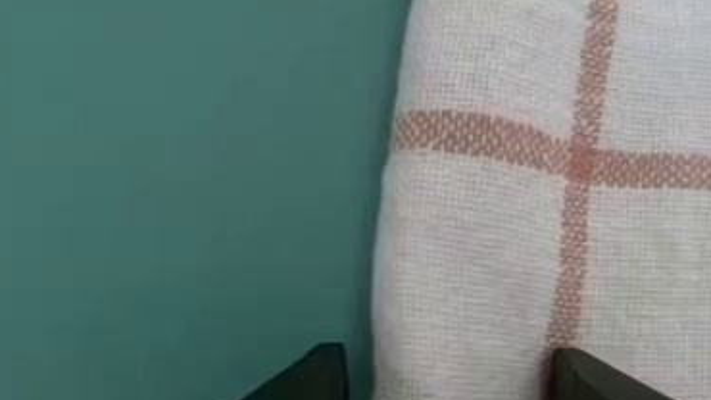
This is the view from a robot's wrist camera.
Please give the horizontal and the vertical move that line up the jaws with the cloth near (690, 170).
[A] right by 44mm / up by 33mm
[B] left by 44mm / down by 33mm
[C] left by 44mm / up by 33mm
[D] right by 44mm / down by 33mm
[A]
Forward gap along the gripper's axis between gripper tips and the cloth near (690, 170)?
15mm
